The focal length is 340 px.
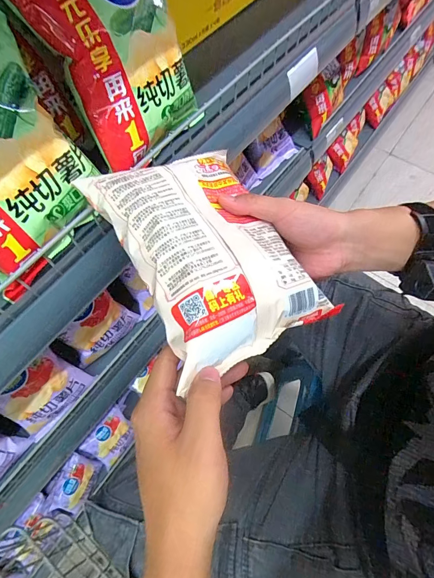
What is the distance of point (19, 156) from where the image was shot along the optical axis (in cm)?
27.3

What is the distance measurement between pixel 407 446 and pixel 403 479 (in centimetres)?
3.8

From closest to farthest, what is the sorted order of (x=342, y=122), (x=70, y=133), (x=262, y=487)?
(x=70, y=133) < (x=262, y=487) < (x=342, y=122)

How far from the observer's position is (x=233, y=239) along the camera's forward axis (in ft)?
0.907

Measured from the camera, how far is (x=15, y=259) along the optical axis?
0.304 metres

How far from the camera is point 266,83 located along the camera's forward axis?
0.457 m

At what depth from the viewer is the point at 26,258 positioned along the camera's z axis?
1.014 ft

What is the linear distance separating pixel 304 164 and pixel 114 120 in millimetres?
597

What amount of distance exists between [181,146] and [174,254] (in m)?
0.205

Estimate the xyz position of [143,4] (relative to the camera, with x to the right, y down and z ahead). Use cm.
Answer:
(-6.6, -25.4, 30.4)

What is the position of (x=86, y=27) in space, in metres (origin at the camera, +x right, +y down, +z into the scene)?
(-0.107, -0.214, 0.279)

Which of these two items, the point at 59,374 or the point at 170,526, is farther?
the point at 59,374

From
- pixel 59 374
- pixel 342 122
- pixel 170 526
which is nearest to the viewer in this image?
pixel 170 526

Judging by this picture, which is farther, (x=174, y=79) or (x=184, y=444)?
(x=174, y=79)

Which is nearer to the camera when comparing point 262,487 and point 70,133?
point 70,133

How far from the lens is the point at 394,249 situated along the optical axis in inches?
12.80

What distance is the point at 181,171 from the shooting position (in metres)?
0.308

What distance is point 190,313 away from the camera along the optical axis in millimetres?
237

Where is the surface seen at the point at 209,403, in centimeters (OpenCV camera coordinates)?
(-0.4, 7.1, 21.0)

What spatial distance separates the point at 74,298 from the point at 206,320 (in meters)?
0.208

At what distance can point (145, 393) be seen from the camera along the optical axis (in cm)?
24.0

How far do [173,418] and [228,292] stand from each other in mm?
94

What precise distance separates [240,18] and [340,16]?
0.157 meters
